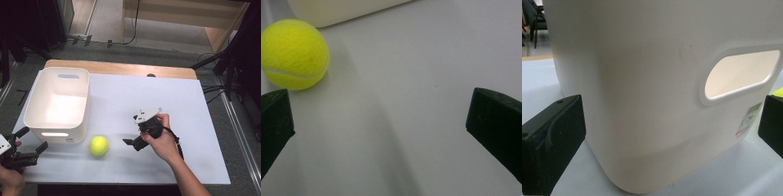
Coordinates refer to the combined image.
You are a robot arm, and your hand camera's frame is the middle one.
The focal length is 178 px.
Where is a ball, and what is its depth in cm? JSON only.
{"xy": [293, 53], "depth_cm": 14.8}
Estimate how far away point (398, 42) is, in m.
0.23
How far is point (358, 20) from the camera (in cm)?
24.7
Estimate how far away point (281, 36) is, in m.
0.15
